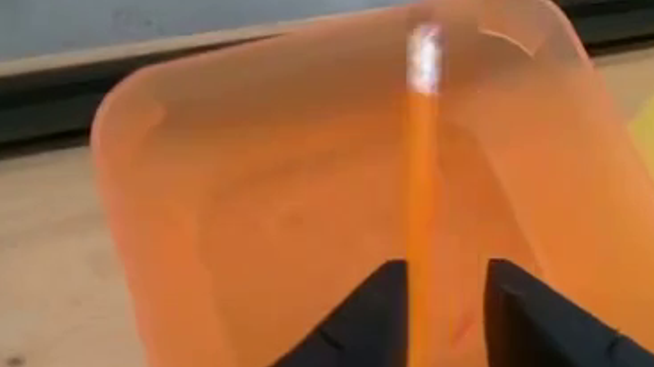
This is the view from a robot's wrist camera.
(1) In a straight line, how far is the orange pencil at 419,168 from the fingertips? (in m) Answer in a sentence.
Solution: The distance separating the orange pencil at 419,168 from the fingertips is 0.100 m.
